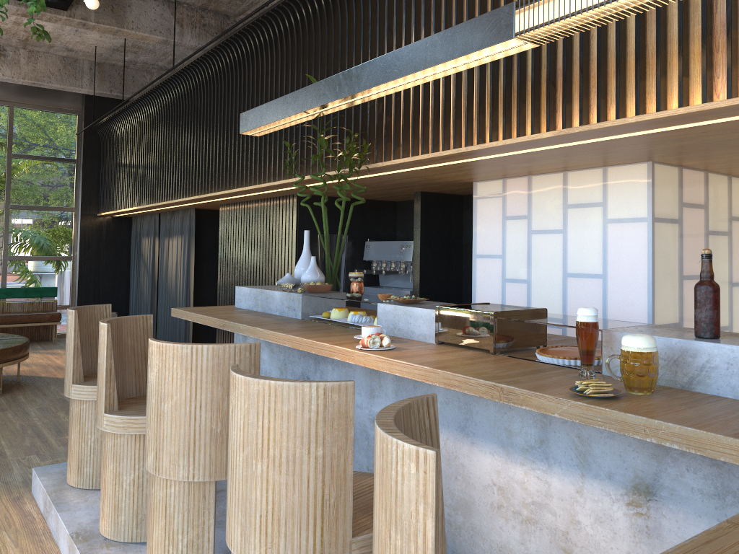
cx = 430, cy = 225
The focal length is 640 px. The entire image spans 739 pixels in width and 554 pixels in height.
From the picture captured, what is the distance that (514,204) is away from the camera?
4.75 metres

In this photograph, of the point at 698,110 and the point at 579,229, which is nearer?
the point at 698,110

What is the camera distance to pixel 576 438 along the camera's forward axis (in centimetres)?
224

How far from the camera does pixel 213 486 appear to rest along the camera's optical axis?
2.29m

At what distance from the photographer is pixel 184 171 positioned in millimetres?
7495

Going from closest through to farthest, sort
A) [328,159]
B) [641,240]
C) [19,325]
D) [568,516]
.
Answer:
[568,516] → [641,240] → [328,159] → [19,325]

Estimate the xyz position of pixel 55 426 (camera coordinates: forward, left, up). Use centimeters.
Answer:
(525, 307, -165)

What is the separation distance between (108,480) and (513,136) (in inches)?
101

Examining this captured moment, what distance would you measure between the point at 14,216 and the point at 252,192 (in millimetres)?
6335

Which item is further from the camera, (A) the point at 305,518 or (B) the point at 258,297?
(B) the point at 258,297

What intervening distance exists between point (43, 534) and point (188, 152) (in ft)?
15.8

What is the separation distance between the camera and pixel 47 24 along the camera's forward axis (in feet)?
28.1

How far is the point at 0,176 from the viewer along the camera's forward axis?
398 inches

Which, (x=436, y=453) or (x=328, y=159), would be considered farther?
(x=328, y=159)

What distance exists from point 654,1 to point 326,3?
10.9 feet

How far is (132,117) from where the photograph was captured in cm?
923

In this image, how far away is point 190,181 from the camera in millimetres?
7247

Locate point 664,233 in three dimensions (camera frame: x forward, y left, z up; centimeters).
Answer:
(394, -144, -5)

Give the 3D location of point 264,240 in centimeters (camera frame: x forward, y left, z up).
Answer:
(687, 178, -16)

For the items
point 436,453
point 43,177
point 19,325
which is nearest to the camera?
point 436,453

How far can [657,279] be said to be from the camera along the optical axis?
388 centimetres

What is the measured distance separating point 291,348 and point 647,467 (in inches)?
96.0

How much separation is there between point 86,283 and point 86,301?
0.94 ft
